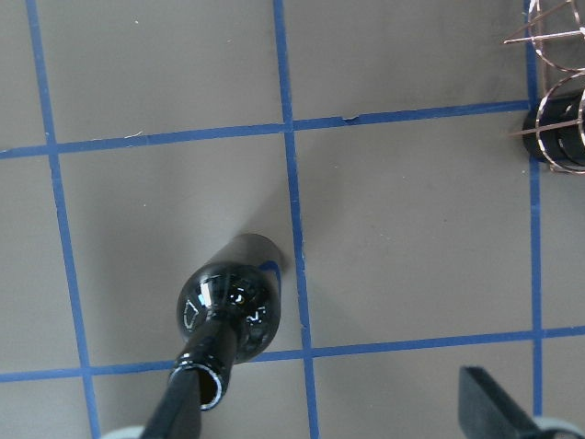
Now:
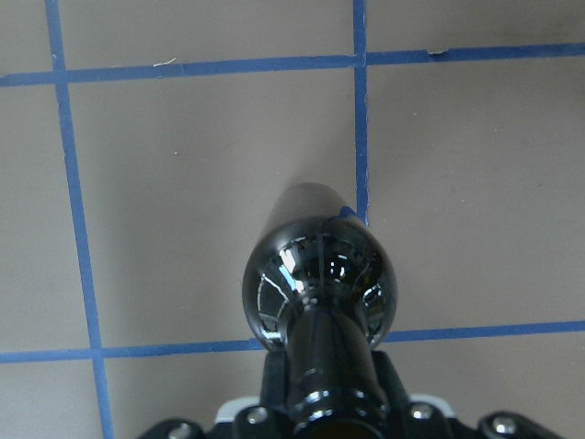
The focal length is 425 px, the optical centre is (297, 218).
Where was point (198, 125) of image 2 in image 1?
[161, 183]
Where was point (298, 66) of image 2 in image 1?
[239, 133]
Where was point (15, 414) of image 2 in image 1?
[19, 425]
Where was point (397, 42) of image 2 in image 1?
[318, 111]
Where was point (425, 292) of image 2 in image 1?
[355, 312]
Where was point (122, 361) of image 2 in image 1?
[107, 377]
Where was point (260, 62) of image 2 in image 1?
[209, 131]
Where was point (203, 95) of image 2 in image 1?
[165, 159]
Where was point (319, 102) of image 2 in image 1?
[258, 161]
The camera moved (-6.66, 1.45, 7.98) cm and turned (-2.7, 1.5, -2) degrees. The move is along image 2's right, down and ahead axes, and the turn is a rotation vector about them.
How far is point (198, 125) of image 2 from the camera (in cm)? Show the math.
Match in image 1: (161, 183)
Lens distortion: small
With the camera's turn undone = (161, 183) rotated by (2.7, -1.5, 2) degrees = (150, 157)
Parallax in x = 150 − 198 = -48 px
Pixels from centre = 150 − 297 = -147 px
Depth = (focal length × move right − pixels from centre × move ahead) / parallax = (425 × (-6.66) − (-147) × 7.98) / (-48) = (-2830.5 − (-1173.06)) / (-48) = -1657.44 / (-48) = 34.5 cm
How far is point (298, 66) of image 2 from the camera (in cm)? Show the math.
Match in image 1: (239, 133)
Lens distortion: small
With the camera's turn undone = (239, 133) rotated by (2.7, -1.5, 2) degrees = (230, 109)
Parallax in x = 230 − 298 = -68 px
Pixels from centre = 230 − 297 = -67 px
Depth = (focal length × move right − pixels from centre × move ahead) / parallax = (425 × (-6.66) − (-67) × 7.98) / (-68) = (-2830.5 − (-534.66)) / (-68) = -2295.84 / (-68) = 33.8 cm
